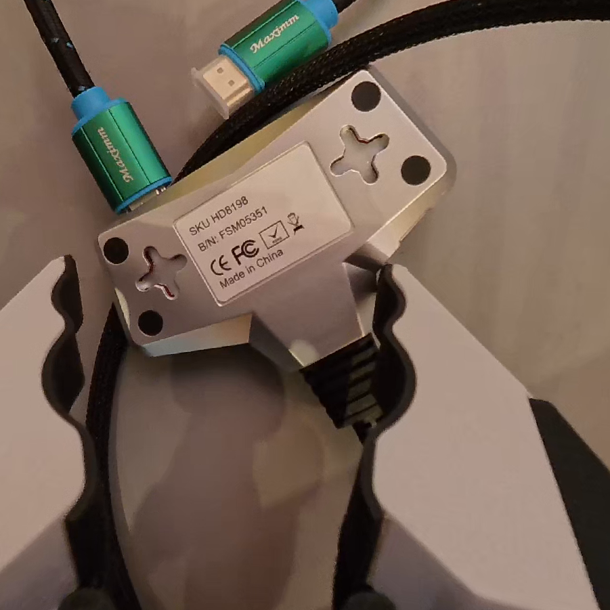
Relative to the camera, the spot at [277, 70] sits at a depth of 0.156 m.
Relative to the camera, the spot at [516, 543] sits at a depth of 0.071 m.
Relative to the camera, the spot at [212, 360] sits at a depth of 0.172 m.
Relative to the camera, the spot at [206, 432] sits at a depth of 0.171 m.
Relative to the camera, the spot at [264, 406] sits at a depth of 0.172 m.
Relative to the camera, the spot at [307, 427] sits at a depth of 0.173 m.
